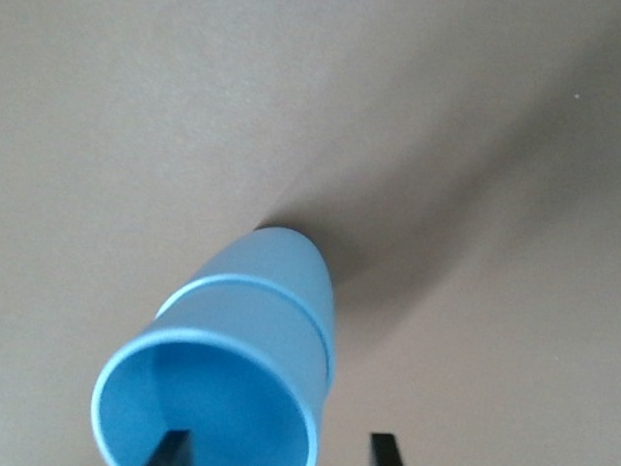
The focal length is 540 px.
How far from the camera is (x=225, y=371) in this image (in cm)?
22.3

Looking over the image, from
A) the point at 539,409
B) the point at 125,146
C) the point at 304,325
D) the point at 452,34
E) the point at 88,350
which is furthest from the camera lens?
the point at 88,350

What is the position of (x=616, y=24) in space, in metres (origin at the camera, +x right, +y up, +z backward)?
(0.147, 0.100, -0.262)

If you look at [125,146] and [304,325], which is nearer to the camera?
[304,325]

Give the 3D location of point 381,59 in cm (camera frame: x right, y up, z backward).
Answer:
(3.6, 8.8, -28.1)

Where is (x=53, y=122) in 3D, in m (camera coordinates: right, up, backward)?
(-0.146, 0.062, -0.312)

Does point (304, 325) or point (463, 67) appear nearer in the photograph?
point (304, 325)

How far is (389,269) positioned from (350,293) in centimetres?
2.8

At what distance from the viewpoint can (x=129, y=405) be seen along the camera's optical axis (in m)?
0.180

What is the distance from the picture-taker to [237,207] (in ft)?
1.034

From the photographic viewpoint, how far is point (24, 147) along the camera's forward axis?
31.9cm

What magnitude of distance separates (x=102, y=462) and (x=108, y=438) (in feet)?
0.864

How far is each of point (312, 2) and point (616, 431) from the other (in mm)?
315

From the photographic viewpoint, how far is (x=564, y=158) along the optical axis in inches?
11.21

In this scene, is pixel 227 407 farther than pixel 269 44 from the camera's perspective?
No

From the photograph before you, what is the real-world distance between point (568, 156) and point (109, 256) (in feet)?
0.887

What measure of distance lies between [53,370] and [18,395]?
1.53 inches

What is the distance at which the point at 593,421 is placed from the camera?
332mm

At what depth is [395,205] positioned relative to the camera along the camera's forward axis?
0.996 feet

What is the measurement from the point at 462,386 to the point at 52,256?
0.887 feet

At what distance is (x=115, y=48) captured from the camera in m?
0.295

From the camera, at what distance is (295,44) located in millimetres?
283

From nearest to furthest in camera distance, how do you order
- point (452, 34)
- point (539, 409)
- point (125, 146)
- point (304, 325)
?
point (304, 325), point (452, 34), point (125, 146), point (539, 409)
